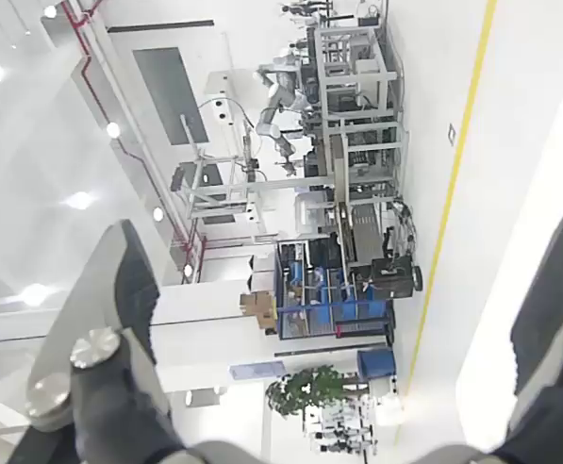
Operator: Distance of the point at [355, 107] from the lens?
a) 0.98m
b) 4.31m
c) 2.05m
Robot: b
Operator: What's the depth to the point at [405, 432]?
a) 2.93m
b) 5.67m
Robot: b
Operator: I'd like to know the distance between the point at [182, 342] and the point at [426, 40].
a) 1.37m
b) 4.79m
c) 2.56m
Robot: b
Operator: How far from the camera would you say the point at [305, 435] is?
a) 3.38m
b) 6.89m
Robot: b
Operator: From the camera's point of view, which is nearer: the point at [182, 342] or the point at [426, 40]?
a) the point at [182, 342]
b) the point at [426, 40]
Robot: b
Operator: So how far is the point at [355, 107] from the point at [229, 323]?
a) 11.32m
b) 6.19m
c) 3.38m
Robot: c
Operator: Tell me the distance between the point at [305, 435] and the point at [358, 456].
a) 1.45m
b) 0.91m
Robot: b
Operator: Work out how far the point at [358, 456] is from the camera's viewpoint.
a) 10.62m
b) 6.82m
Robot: b
